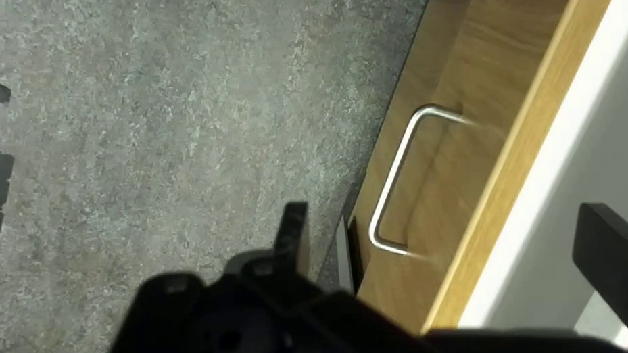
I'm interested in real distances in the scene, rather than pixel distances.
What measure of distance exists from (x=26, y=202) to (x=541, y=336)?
138.1 cm

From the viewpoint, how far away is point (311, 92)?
114.5 centimetres

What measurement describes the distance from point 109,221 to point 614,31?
1.219 metres

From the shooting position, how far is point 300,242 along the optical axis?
0.429 ft

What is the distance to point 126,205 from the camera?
1.270 m

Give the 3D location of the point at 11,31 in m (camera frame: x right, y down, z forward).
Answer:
(-0.649, -0.313, 1.095)

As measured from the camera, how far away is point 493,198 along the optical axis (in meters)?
0.250

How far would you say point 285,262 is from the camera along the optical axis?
122mm

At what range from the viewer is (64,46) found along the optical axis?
1108 mm

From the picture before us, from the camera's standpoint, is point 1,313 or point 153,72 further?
point 1,313

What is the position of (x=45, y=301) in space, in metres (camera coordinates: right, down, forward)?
(-0.712, 0.333, 1.381)

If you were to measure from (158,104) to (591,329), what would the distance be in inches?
41.98

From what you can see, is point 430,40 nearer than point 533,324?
No

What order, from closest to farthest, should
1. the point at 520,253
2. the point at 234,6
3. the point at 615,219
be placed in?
the point at 615,219 < the point at 520,253 < the point at 234,6

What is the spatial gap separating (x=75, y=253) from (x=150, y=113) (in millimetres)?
445

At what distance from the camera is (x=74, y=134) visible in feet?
3.904

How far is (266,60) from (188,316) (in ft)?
3.480

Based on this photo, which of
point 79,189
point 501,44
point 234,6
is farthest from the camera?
point 79,189

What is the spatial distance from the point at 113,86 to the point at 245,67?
299mm

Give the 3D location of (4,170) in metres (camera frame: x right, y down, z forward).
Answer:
(-0.732, -0.015, 1.224)

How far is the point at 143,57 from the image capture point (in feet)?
3.666

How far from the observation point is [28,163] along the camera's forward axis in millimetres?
1218

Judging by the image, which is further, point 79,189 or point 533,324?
point 79,189
